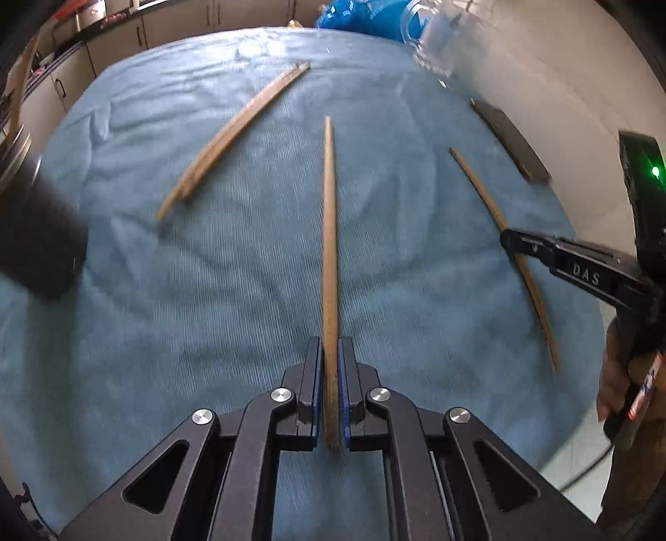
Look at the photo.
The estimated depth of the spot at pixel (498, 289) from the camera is one hundred sixty-three millimetres.
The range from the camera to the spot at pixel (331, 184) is one hundred sixty-three millimetres.
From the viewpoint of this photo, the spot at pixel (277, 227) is one hundred forty-eight millimetres away.
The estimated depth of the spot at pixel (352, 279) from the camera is one hundred forty-four millimetres.
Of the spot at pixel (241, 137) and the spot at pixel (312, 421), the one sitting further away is the spot at pixel (241, 137).
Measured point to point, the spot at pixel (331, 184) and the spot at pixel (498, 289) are one hundred forty-five millimetres apart.
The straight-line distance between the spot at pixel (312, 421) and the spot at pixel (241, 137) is one hundred ninety-five millimetres.
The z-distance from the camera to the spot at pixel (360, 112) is two hundred eight millimetres.
